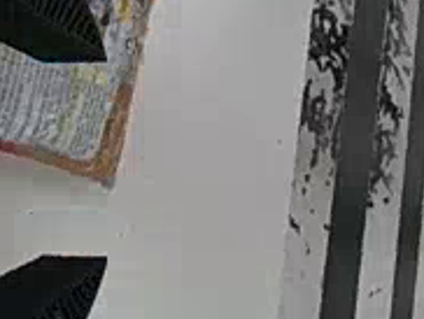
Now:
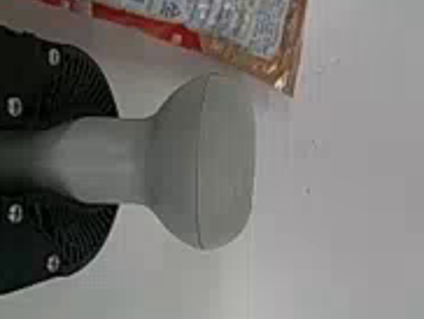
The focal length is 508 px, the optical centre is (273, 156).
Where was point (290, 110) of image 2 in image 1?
[109, 202]
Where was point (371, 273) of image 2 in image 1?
out of view
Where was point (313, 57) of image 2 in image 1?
[136, 145]
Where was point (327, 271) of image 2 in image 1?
out of view
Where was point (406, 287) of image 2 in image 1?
out of view
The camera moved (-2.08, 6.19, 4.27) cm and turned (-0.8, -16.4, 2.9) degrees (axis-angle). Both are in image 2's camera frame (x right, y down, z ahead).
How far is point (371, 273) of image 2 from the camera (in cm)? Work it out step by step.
In image 1: out of view, so can't triangulate
Depth ≈ 41.6 cm
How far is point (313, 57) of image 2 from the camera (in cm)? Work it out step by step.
In image 1: (136, 145)
Lens distortion: small
With the camera's turn undone = (136, 145) rotated by (0.8, 16.4, -2.9) degrees = (284, 141)
Shift in y = 141 - 57 = 84 px
Pixels from centre = 141 - 156 = -15 px
Depth = (focal length × move down - pixels from centre × move ahead) / shift = (508 × 6.19 - (-15) × 4.27) / 84 = (3144.52 - (-64.05)) / 84 = 3208.57 / 84 = 38.2 cm
